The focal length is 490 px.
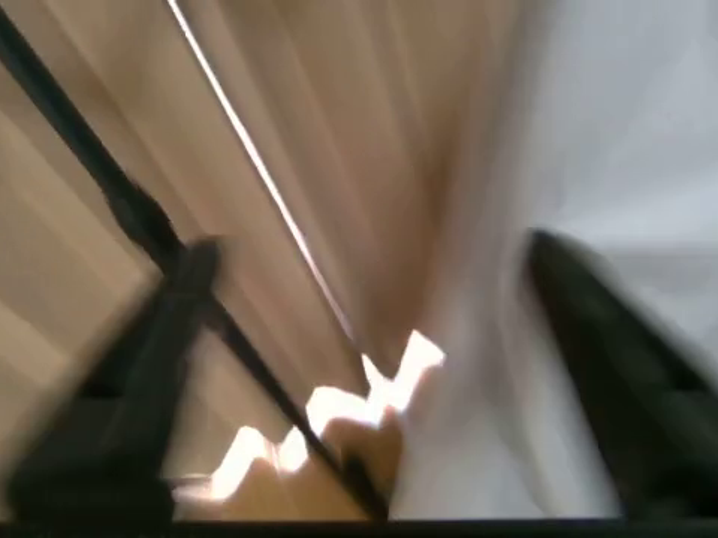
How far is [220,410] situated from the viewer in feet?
2.71

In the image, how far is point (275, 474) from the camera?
100.2 cm

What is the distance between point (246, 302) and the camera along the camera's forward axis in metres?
0.73

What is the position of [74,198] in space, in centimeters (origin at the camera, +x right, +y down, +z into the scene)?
(-32.7, -8.2, 53.9)

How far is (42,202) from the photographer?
1.707 feet

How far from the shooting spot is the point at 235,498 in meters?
1.00

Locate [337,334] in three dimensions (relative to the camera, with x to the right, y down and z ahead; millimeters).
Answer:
(-40, 113, 853)

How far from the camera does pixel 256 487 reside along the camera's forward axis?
1.01m

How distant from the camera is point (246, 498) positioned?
3.277ft

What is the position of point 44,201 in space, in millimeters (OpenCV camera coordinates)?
(-350, -76, 521)

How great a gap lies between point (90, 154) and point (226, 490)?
0.83 metres

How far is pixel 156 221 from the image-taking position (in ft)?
1.18

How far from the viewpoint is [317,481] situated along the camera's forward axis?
988 millimetres
